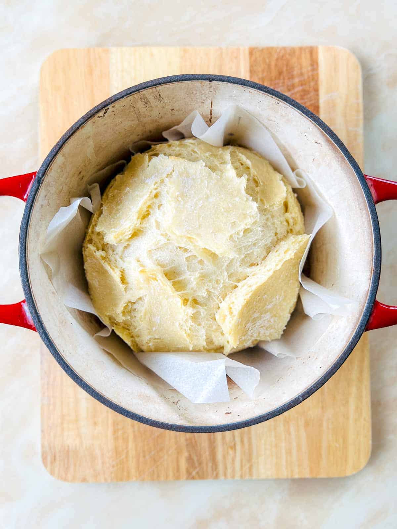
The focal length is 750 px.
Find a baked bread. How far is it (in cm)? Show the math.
Pixel: (196, 250)
Edges: (89, 292), (299, 207)
Size in pixels = √((299 − 89)² + (292 − 207)²) = 227 px
Actual size ≈ 17.0 cm
Depth = focal length × actual size ÷ size in pixels = 750 × 17.0 ÷ 227 = 56.2 cm
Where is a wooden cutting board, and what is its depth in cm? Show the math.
Pixel: (227, 453)
Edges: (201, 50), (208, 478)
Size in pixels = √((208 − 201)² + (478 − 50)²) = 428 px
Actual size ≈ 36.4 cm
Depth = focal length × actual size ÷ size in pixels = 750 × 36.4 ÷ 428 = 63.8 cm
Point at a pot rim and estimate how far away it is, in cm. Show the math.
Pixel: (239, 423)
Edges: (22, 227), (376, 285)
Size in pixels = √((376 − 22)² + (285 − 227)²) = 359 px
Actual size ≈ 24.3 cm
Depth = focal length × actual size ÷ size in pixels = 750 × 24.3 ÷ 359 = 50.8 cm
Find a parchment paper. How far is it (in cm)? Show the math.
Pixel: (199, 365)
Edges: (70, 200), (320, 336)
Size in pixels = √((320 − 70)² + (336 − 200)²) = 285 px
Actual size ≈ 21.5 cm
Depth = focal length × actual size ÷ size in pixels = 750 × 21.5 ÷ 285 = 56.6 cm
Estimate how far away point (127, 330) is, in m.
0.59
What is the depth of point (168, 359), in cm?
56.9
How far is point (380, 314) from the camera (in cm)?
52.4
